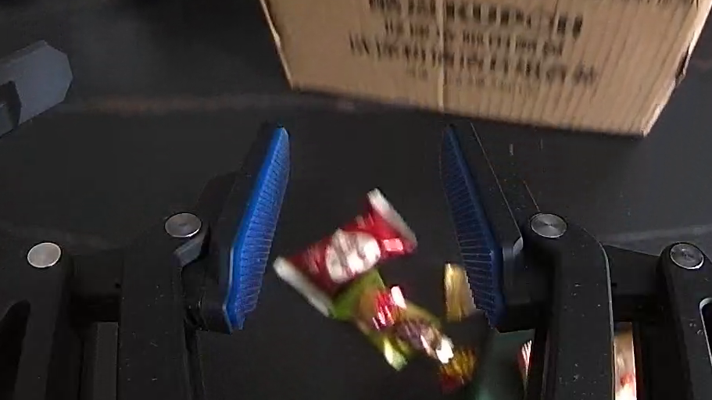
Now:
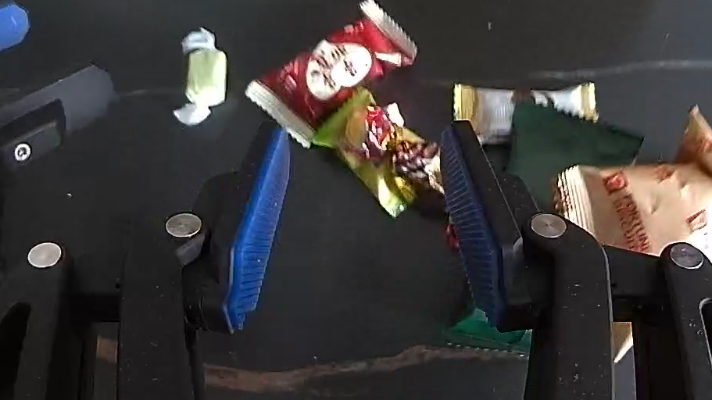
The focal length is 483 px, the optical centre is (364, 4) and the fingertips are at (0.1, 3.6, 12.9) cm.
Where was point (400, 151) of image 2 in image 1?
[403, 325]
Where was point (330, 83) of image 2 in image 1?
[346, 269]
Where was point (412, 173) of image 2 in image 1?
[412, 340]
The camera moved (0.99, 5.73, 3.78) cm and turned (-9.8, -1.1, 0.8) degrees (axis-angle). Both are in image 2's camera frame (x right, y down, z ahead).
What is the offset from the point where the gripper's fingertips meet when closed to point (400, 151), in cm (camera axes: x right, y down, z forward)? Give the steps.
Same point in image 1: (403, 325)
Lens distortion: too large to triangulate
Estimated depth ≈ 16.0 cm
Right of the camera = (x - centre x) × depth / focal length = (400 - 364) × 16.0 / 483 = 1.2 cm
Down from the camera = (y - centre y) × depth / focal length = (151 - 4) × 16.0 / 483 = 4.9 cm
Offset = (right, down, depth) - fingertips = (1.2, 4.9, 16.0) - (0.1, 3.6, 12.9) = (1.1, 1.3, 3.1) cm
Between the fingers? no
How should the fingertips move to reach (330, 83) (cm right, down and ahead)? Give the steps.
Same point in image 1: (346, 269)
Lens distortion: too large to triangulate
Estimated depth ≈ 18.4 cm
Right of the camera = (x - centre x) × depth / focal length = (330 - 364) × 18.4 / 483 = -1.3 cm
Down from the camera = (y - centre y) × depth / focal length = (83 - 4) × 18.4 / 483 = 3.0 cm
Offset = (right, down, depth) - fingertips = (-1.3, 3.0, 18.4) - (0.1, 3.6, 12.9) = (-1.4, -0.6, 5.5) cm
Between the fingers? no
